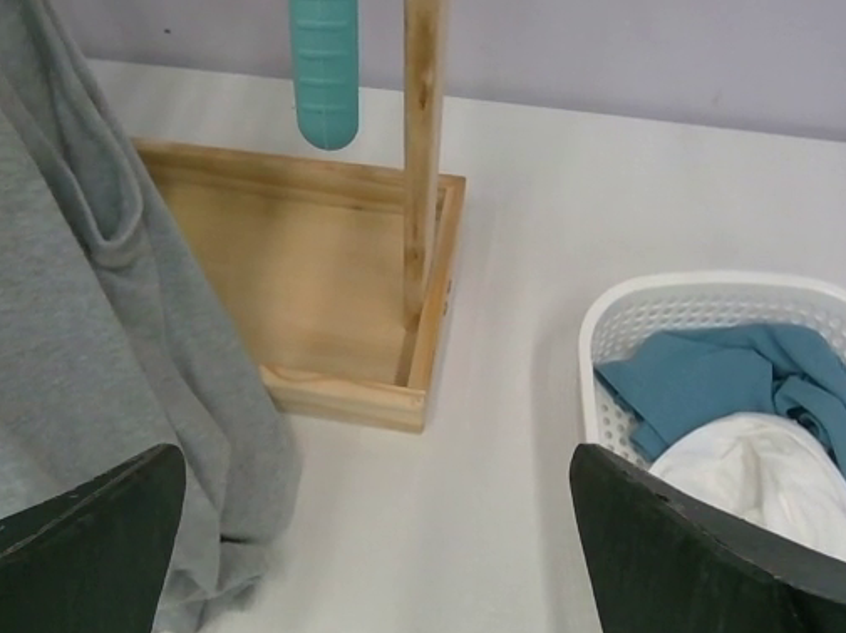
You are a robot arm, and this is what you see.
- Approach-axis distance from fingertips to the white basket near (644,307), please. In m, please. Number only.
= 0.287
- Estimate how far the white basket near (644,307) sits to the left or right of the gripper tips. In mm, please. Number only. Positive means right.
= +204
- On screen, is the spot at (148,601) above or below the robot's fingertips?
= below
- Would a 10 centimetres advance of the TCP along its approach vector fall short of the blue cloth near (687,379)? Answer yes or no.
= yes
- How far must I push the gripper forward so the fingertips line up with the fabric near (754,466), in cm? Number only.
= 16.8
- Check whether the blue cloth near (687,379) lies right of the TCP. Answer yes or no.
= yes
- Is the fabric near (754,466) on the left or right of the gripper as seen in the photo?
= right
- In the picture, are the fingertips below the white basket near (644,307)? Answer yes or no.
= yes
